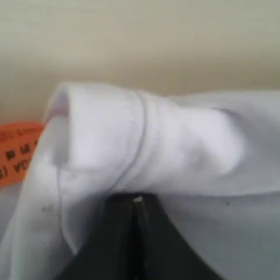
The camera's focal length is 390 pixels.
Question: Is the T-shirt at (177,144) right of the gripper or left of it?
Answer: right

Question: What's the tool-frame vertical offset between the gripper's line and the orange tag at (2,156)? No need to be exact.
Answer: 2 cm up

Question: Side offset from my fingertips to the orange tag at (2,156)? No need to be exact.
Answer: 4 cm left

Question: In the camera on the hand, the T-shirt at (177,144) is how much up or down from the gripper center line? No need to be exact.
Answer: 3 cm up

